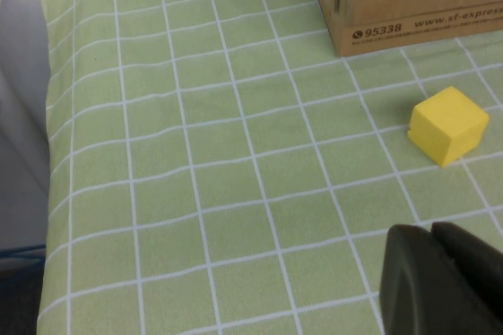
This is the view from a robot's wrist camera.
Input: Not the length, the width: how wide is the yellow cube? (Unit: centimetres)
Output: around 5.1 cm
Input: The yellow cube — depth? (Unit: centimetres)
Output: around 37.5 cm
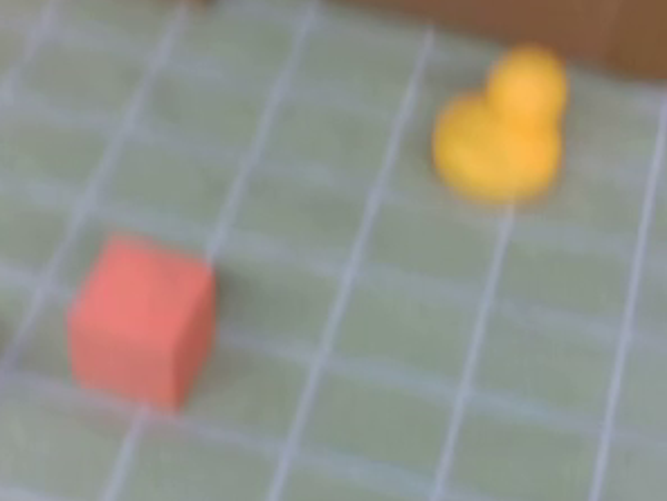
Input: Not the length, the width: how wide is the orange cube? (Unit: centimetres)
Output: around 4.6 cm
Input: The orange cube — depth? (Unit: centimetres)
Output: around 40.7 cm
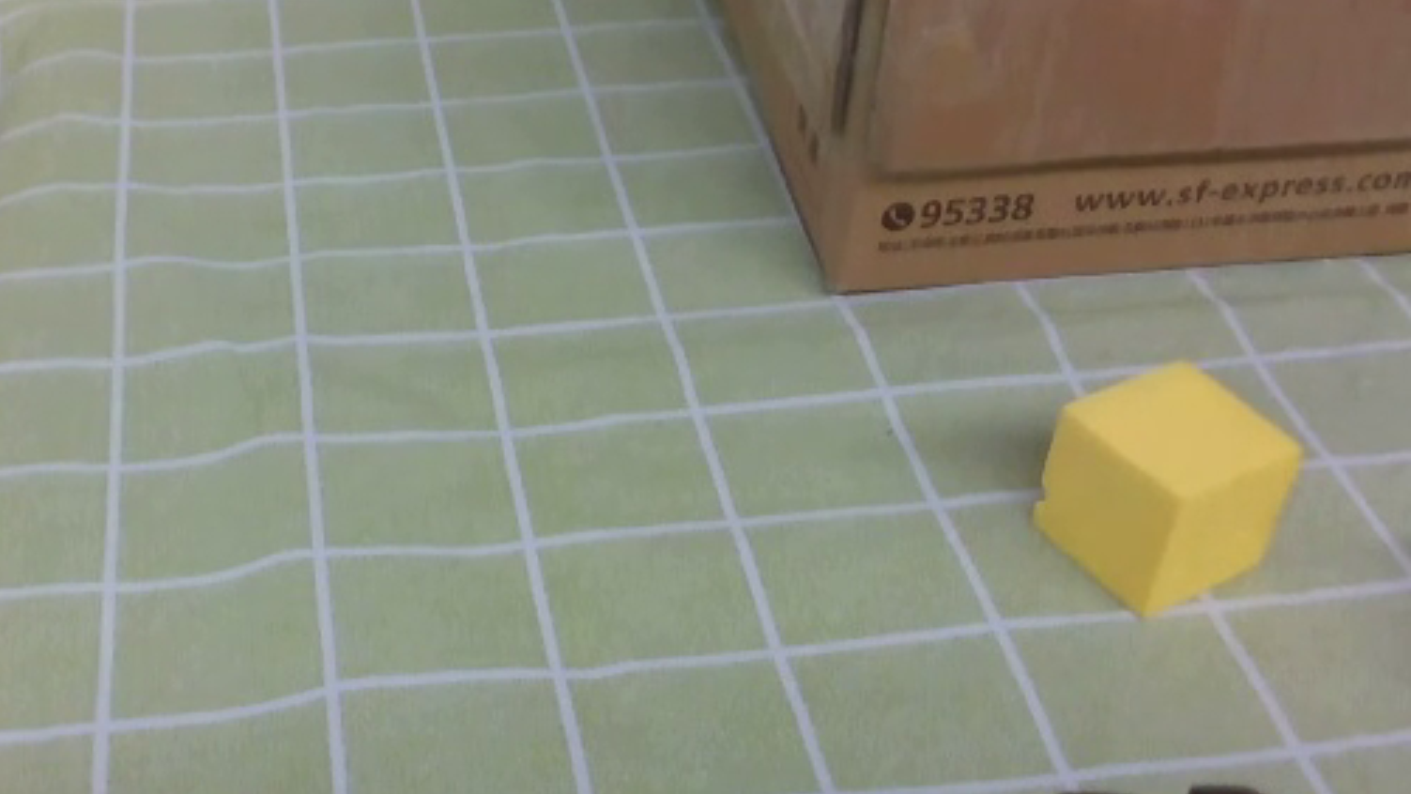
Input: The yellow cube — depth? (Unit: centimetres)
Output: around 35.8 cm
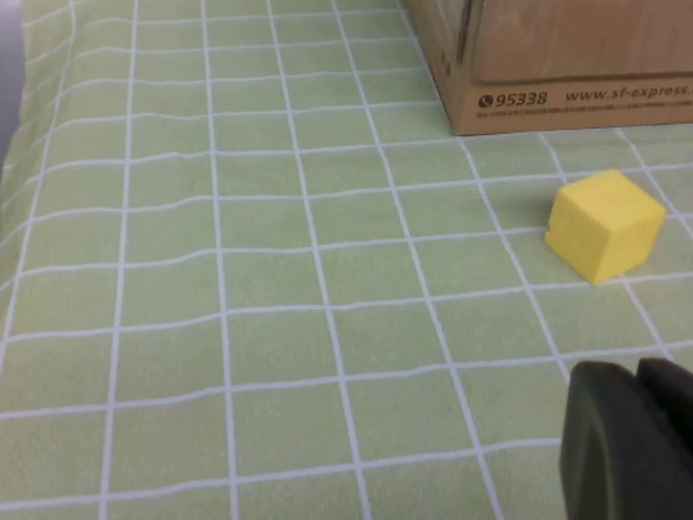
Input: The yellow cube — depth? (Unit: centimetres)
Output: around 35.9 cm
